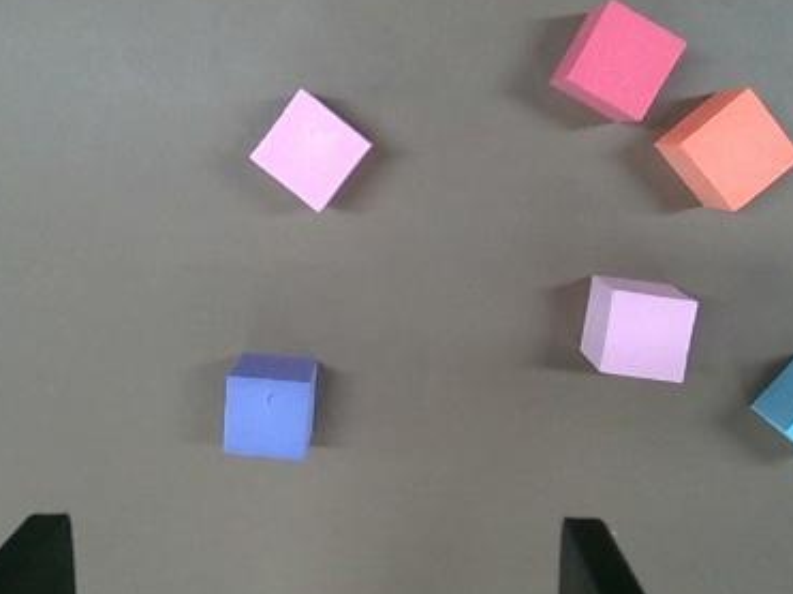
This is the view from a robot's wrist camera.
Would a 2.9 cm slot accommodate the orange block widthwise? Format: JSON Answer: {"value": false}
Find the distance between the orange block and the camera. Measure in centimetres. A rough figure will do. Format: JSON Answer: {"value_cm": 56}
